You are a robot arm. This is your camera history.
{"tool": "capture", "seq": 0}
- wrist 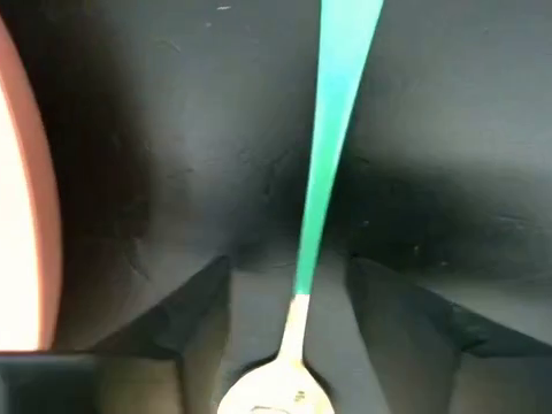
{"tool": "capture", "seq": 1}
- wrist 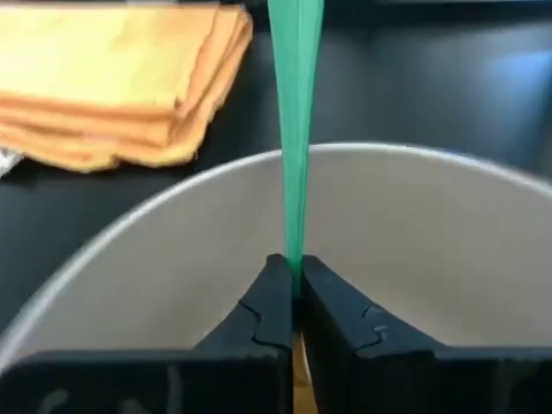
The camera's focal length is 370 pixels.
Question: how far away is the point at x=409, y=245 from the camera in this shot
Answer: 13 centimeters

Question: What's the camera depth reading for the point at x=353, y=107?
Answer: 25 centimeters

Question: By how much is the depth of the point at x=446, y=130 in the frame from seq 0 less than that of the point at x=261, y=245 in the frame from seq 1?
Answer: 5 centimeters

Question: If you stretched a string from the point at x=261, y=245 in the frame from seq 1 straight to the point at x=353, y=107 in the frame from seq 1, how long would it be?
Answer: 16 centimeters

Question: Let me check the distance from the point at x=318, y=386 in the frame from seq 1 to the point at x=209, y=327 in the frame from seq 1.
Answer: 6 centimeters

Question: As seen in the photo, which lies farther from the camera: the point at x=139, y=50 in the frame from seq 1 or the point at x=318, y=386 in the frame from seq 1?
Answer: The point at x=139, y=50 in the frame from seq 1

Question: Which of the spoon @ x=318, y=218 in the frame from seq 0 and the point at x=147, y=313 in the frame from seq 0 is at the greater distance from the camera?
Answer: The spoon @ x=318, y=218 in the frame from seq 0

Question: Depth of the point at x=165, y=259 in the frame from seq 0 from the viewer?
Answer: 10 centimeters

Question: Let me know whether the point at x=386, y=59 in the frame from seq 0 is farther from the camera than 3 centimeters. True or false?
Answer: True

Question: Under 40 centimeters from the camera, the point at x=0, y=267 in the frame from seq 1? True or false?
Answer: True

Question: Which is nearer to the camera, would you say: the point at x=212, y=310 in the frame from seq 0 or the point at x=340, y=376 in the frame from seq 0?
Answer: The point at x=212, y=310 in the frame from seq 0

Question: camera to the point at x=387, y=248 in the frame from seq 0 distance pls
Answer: 9 centimeters

